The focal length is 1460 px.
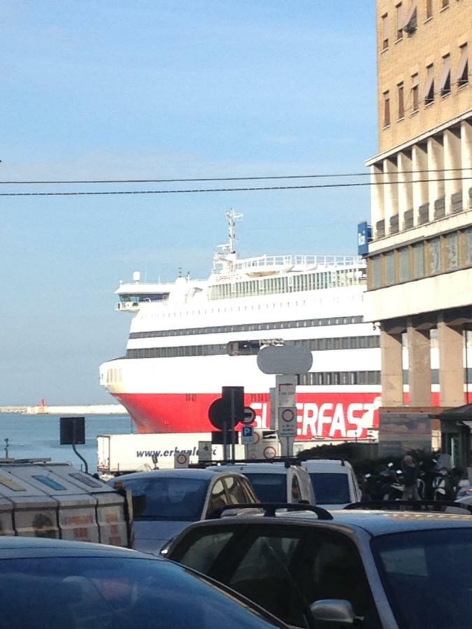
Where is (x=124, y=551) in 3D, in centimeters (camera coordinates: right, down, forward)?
(-37, 78, 480)

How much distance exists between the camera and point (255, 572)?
6527mm

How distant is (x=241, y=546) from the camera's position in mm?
6676

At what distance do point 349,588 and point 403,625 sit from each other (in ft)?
1.29

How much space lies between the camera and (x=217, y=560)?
6.77m

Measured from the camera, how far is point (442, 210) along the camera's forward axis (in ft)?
159

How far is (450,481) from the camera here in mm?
24609

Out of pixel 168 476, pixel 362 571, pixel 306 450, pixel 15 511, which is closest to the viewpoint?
pixel 362 571

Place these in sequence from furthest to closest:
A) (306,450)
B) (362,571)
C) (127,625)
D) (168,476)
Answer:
(306,450) → (168,476) → (362,571) → (127,625)

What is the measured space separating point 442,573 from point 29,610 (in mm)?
2287

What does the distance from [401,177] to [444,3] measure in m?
7.17

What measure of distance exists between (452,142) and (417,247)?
4616mm

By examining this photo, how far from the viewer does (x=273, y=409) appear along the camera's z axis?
87.9ft

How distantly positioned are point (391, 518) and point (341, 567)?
41cm

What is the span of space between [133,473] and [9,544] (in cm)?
1034

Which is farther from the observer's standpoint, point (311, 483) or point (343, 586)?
point (311, 483)

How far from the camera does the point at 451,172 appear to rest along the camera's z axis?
156 feet

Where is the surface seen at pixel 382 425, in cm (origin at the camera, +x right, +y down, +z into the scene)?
(412, 311, 4088)

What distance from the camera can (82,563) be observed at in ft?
14.8

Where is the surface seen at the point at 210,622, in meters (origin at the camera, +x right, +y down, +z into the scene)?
(-0.08, 0.94, 4.46)

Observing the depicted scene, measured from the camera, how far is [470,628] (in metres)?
5.75

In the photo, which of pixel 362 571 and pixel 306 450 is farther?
pixel 306 450

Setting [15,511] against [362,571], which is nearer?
[362,571]
